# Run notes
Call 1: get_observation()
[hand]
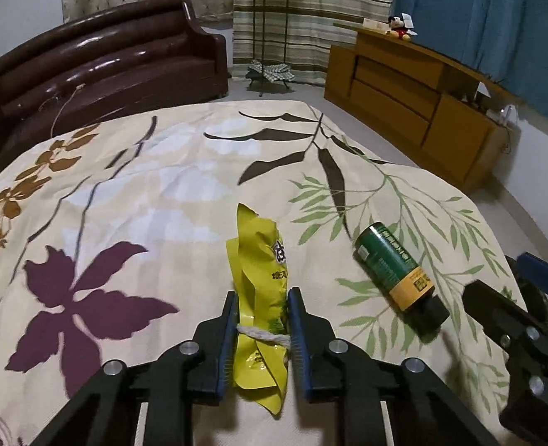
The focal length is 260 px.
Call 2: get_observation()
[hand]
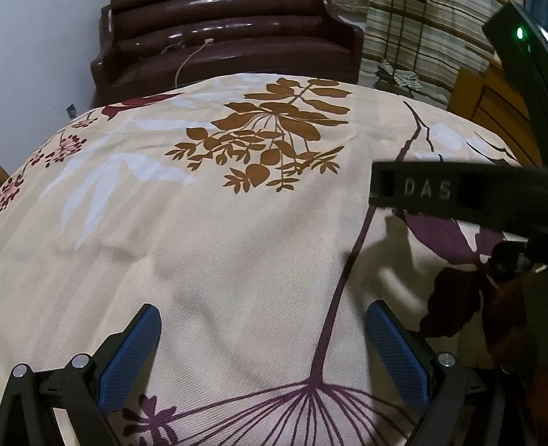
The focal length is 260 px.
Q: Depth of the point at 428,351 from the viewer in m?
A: 0.069m.
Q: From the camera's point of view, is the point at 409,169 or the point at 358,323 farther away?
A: The point at 358,323.
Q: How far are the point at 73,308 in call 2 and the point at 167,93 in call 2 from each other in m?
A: 0.331m.
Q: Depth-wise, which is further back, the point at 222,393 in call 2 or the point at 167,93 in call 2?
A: The point at 167,93 in call 2.
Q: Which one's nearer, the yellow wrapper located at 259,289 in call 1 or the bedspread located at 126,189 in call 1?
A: The yellow wrapper.
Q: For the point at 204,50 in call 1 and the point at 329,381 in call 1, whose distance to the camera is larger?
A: The point at 204,50 in call 1.
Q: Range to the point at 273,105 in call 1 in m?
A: 0.338m.
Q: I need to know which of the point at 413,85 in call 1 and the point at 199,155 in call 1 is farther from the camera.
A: The point at 413,85 in call 1.
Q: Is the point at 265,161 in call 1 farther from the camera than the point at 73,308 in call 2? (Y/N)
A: Y.
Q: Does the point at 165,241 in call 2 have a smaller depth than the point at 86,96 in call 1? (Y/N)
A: Y.
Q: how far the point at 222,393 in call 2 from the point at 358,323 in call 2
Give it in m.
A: 0.067m.
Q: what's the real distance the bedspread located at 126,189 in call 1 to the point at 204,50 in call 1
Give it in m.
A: 1.993m.
